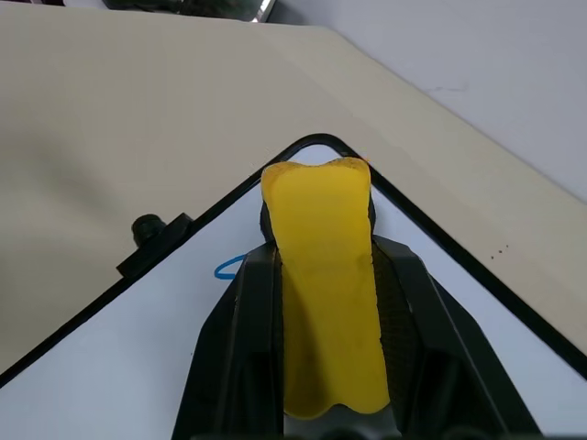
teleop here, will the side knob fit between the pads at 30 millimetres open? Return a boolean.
true
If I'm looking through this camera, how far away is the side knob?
about 138 millimetres
